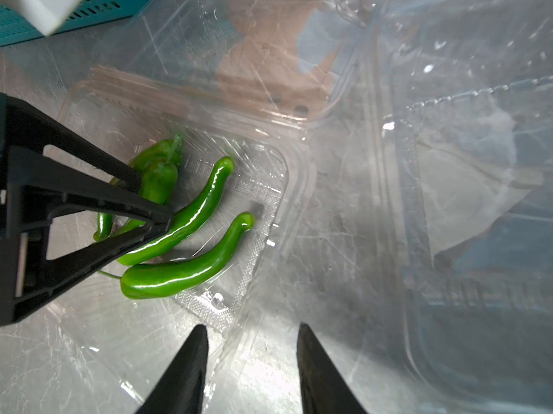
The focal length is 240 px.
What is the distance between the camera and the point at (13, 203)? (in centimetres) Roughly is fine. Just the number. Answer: 8
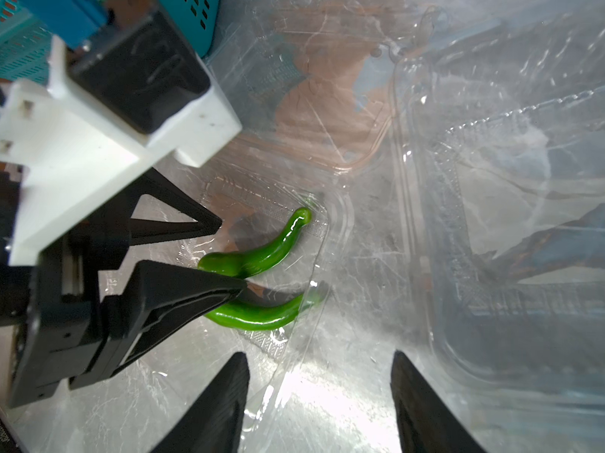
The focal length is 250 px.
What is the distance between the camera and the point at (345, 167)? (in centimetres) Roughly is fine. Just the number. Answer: 18
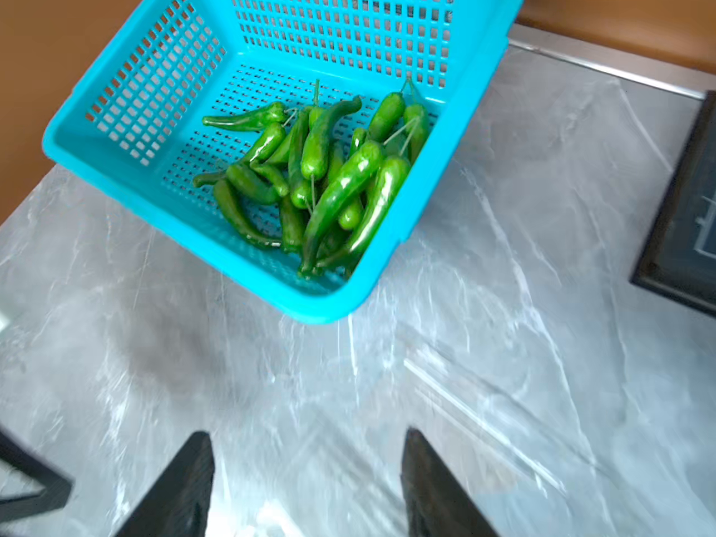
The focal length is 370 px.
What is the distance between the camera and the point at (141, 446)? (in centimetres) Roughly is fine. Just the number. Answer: 31
